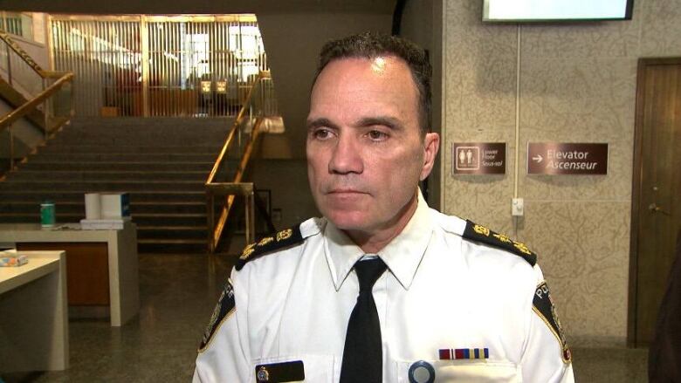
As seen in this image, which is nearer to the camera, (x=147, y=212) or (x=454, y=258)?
(x=454, y=258)

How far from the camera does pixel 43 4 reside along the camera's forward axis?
5562 mm

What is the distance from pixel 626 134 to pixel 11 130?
854 cm

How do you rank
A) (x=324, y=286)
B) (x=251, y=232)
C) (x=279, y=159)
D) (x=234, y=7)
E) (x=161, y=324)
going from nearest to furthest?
(x=324, y=286) < (x=161, y=324) < (x=234, y=7) < (x=251, y=232) < (x=279, y=159)

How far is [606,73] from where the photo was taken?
3.17 meters

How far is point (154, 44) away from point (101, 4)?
6.33 meters

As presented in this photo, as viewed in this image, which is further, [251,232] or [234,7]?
[251,232]

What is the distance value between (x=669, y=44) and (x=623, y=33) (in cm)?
30

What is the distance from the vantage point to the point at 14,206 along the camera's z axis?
7.36 meters

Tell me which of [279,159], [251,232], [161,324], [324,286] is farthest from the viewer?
[279,159]

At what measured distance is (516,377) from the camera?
1009mm

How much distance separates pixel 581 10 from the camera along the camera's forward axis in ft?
9.82

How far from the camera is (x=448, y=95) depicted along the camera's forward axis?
320 cm

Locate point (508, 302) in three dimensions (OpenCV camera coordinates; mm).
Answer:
(345, 228, 1040)

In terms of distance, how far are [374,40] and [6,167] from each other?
29.1 feet

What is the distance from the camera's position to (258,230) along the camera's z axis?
851 cm

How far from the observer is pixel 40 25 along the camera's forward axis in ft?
36.3

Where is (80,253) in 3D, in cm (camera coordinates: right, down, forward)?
(-208, 50, 404)

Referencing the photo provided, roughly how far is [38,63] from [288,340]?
1225cm

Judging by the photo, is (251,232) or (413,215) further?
(251,232)

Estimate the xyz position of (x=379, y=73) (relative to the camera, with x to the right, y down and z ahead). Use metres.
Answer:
(0.07, -0.22, 0.95)

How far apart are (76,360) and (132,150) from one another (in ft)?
20.5

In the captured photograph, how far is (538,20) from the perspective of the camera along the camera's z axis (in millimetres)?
3004
